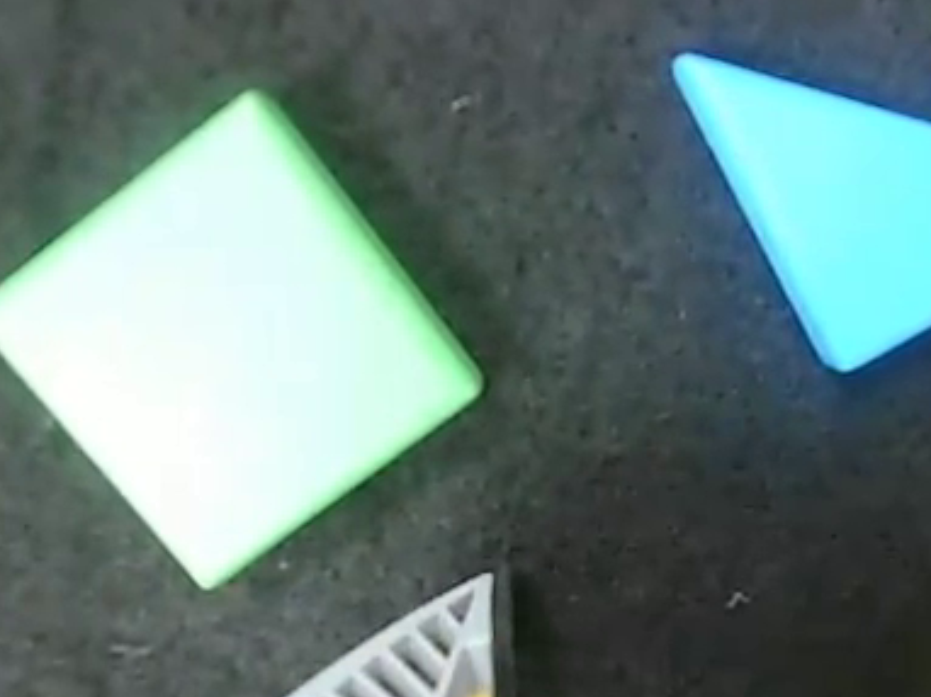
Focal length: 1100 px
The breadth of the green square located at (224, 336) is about 1.4in.
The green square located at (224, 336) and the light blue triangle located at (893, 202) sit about 2.6in from each other.
